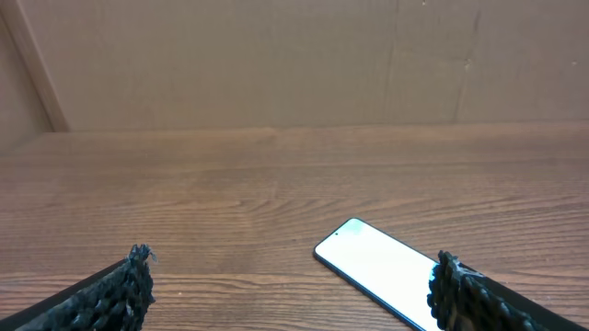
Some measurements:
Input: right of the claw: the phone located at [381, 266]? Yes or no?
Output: Yes
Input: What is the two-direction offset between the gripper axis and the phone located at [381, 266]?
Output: Right by 0.085 m, down by 0.145 m
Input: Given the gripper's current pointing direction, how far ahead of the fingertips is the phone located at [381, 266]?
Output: 0.149 m
